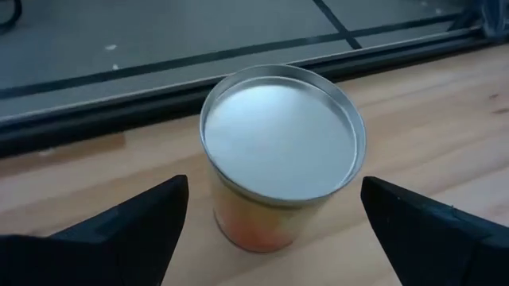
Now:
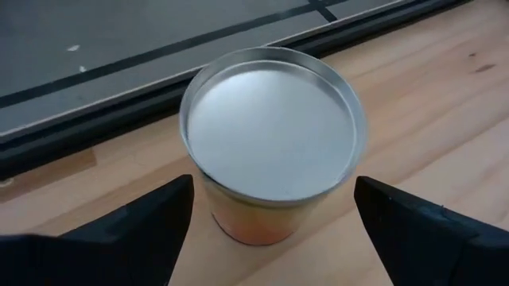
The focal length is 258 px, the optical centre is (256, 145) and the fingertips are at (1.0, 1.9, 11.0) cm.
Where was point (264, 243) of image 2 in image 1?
[263, 247]
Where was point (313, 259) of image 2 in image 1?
[310, 268]
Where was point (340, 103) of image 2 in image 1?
[345, 121]
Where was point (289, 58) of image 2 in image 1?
[304, 77]
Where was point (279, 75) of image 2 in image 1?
[294, 92]
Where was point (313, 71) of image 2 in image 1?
[325, 92]
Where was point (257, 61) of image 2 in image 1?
[275, 77]
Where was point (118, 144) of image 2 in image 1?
[146, 132]
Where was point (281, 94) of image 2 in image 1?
[293, 108]
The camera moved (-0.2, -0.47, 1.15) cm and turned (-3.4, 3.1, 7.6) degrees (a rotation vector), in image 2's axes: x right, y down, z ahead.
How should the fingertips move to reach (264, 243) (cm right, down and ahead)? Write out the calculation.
In image 1: (263, 247)
Lens distortion: small
Without the rotation = (263, 247) rotated by (3.4, -3.1, -7.6) degrees = (261, 229)
Disparity in y = 229 - 243 = -14 px
Pixels from centre = 229 - 145 = 84 px
Depth = (focal length × move down - pixels from centre × move ahead) / disparity = (258 × (-0.47) - 84 × 1.15) / (-14) = (-121.26 - 96.6) / (-14) = -217.86 / (-14) = 15.6 cm
Right of the camera = (x - centre x) × depth / focal length = (264 - 256) × 15.6 / 258 = 0.5 cm
Down from the camera = (y - centre y) × depth / focal length = (243 - 145) × 15.6 / 258 = 5.9 cm
From the fingertips = (right, down, depth) - fingertips = (0.5, 5.9, 15.6) - (1.0, 1.9, 11.0) = (-0.5, 4.0, 4.6) cm
Is that point where the fingertips would close? no
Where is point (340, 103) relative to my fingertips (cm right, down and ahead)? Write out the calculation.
In image 1: (345, 121)
Lens distortion: small
Without the rotation = (345, 121) rotated by (3.4, -3.1, -7.6) degrees = (325, 95)
Disparity in x = 325 - 340 = -15 px
Pixels from centre = 325 - 256 = 69 px
Depth = (focal length × move right - pixels from centre × move ahead) / disparity = (258 × (-0.2) - 69 × 1.15) / (-15) = (-51.6 - 79.35) / (-15) = -130.95 / (-15) = 8.7 cm
Right of the camera = (x - centre x) × depth / focal length = (340 - 256) × 8.7 / 258 = 2.8 cm
Down from the camera = (y - centre y) × depth / focal length = (103 - 145) × 8.7 / 258 = -1.4 cm
From the fingertips = (right, down, depth) - fingertips = (2.8, -1.4, 8.7) - (1.0, 1.9, 11.0) = (1.8, -3.3, -2.3) cm
Is that point where the fingertips would close? no
